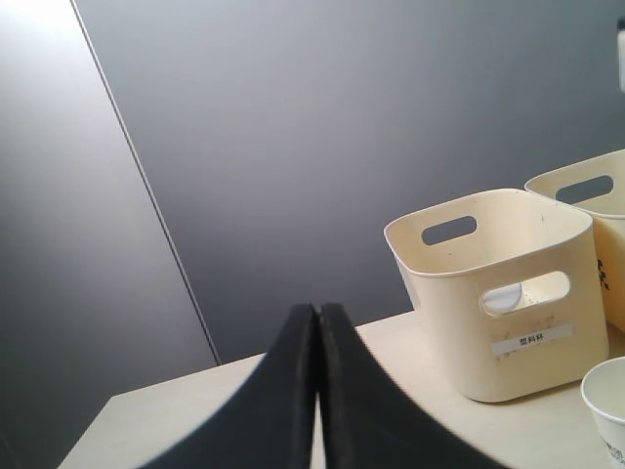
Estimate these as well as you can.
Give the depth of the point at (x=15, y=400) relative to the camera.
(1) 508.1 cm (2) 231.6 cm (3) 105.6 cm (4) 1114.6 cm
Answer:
3
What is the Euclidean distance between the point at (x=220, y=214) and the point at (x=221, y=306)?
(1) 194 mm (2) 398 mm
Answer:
1
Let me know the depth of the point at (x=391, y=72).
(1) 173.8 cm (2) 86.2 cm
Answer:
2
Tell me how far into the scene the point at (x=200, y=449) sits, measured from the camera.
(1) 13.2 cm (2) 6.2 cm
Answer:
2
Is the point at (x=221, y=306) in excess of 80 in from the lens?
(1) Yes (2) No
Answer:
2
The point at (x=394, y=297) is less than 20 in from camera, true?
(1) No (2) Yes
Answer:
1
